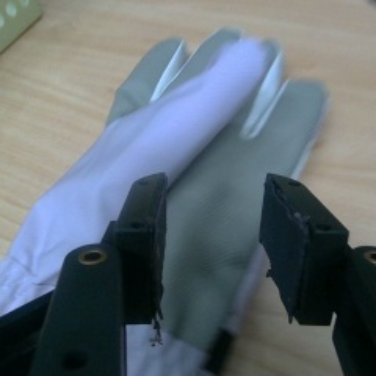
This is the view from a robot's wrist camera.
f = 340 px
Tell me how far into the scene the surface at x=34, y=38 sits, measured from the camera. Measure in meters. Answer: It's roughly 0.274 metres from the lens.
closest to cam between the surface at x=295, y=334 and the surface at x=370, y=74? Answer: The surface at x=295, y=334 is nearer the lens.
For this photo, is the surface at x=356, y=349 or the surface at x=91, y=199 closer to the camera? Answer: The surface at x=356, y=349 is closest.
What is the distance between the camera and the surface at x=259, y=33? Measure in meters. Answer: 0.250 metres from the camera.
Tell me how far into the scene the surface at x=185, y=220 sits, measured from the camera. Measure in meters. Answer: Close to 0.142 metres.
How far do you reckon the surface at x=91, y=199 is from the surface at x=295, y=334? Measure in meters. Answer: Looks like 0.098 metres.
